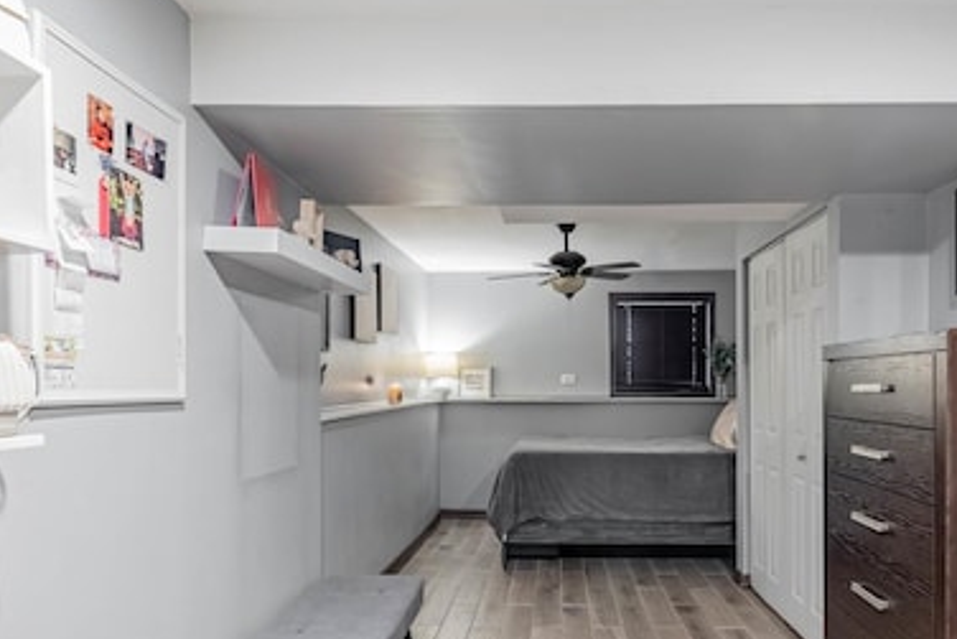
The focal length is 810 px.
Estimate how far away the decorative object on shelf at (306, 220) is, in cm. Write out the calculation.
Opposite edges: (312, 198), (309, 244)
Actual size ≈ 16.5 cm
Apparent size = √((312 − 309)² + (244 − 198)²) = 46 px
Distance from the camera = focal length × actual size ÷ apparent size = 810 × 16.5 ÷ 46 = 290.5 cm
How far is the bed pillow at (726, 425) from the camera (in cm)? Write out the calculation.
Opposite edges: (730, 399), (727, 450)
Actual size ≈ 39.2 cm
Apparent size = √((730 − 727)² + (450 − 399)²) = 51 px
Distance from the camera = focal length × actual size ÷ apparent size = 810 × 39.2 ÷ 51 = 622.6 cm
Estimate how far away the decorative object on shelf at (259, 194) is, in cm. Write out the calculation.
Opposite edges: (255, 152), (255, 227)
Actual size ≈ 24.2 cm
Apparent size = 227 − 152 = 75 px
Distance from the camera = focal length × actual size ÷ apparent size = 810 × 24.2 ÷ 75 = 261.4 cm
